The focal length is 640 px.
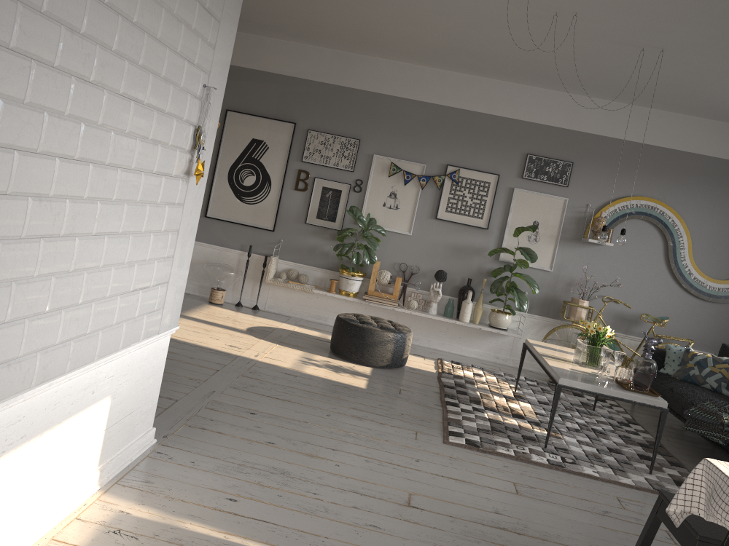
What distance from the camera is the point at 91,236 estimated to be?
84.8 inches

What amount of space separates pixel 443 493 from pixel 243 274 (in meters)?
4.41

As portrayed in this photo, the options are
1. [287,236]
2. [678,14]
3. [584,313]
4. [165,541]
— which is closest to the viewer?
[165,541]

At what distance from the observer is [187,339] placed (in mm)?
5335

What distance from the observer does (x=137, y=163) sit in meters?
2.34

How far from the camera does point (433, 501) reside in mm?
3271

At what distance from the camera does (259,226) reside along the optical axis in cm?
719

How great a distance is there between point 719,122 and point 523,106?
2.03m

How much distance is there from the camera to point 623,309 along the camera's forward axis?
693 cm

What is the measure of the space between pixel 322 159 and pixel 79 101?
17.2 ft

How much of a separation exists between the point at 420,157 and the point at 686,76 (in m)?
2.68

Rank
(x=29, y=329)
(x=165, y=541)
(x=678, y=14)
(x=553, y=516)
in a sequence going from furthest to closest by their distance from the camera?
(x=678, y=14) → (x=553, y=516) → (x=165, y=541) → (x=29, y=329)

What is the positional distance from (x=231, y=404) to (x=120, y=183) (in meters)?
2.11

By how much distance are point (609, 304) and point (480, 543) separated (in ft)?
15.1

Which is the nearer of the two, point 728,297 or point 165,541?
point 165,541

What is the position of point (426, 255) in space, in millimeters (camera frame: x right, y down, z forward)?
(675, -190, 7070)

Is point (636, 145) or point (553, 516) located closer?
point (553, 516)

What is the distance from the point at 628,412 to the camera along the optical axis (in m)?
6.05

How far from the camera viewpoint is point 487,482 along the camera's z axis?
3.67m

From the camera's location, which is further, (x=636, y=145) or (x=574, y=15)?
(x=636, y=145)

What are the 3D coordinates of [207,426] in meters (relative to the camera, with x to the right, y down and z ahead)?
(-0.86, 0.84, 3.59)

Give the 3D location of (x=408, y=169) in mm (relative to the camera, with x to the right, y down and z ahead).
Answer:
(482, -1135, 6990)

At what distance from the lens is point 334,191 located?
23.2ft
